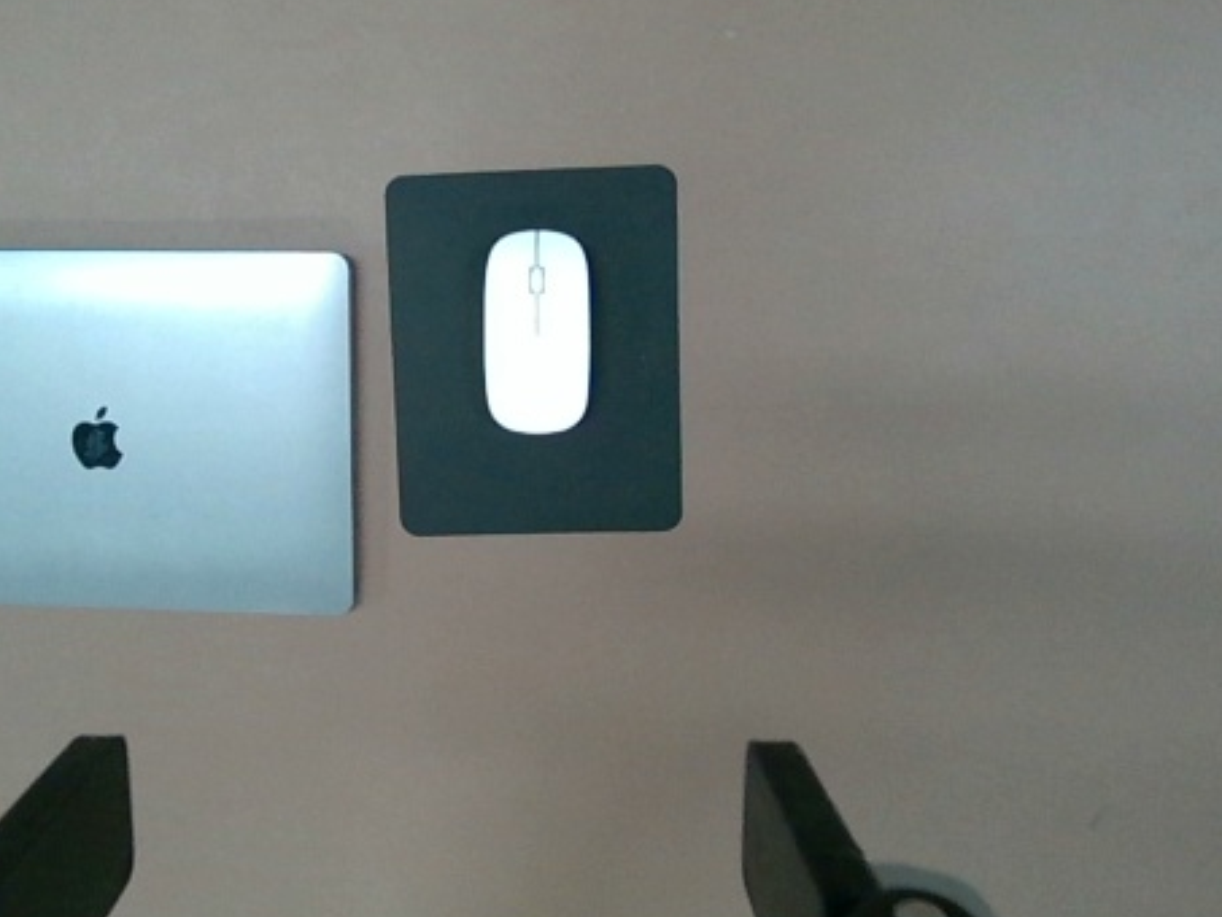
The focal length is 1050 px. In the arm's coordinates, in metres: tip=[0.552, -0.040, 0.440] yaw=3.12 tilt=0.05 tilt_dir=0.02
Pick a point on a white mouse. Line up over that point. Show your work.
White mouse: at (538, 268)
Spot straight below the gripper: (525, 437)
Offset right in the image ≈ 0.009 m
Offset up in the image ≈ 0.096 m
Image right, in the arm's axes = (cos(yaw), sin(yaw)) = (cos(3.12), sin(3.12)) = (-1.000, 0.022)
Image up, in the arm's axes = (-sin(yaw), cos(yaw)) = (-0.022, -1.000)
Move = offset right × image right + offset up × image up = 0.009 × (-1.000, 0.022) + 0.096 × (-0.022, -1.000) = (-0.011, -0.096) m
New position = tip + move = (0.552, -0.040) + (-0.011, -0.096) = (0.541, -0.136) m
Distance to move = √((-0.011)² + (-0.096)²) = 0.097 m
Lined up already (within 0.02 m)? 0.097 ≥ 0.02, so no
